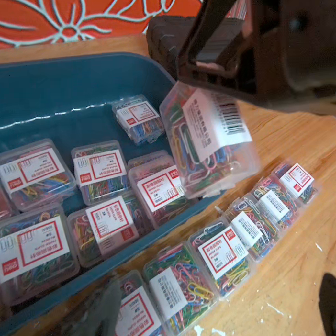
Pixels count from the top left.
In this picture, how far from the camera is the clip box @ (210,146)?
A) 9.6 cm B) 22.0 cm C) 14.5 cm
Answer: C
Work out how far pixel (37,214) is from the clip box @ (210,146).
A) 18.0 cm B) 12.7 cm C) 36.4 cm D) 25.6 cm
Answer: A
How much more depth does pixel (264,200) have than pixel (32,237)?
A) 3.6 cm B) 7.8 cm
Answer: A
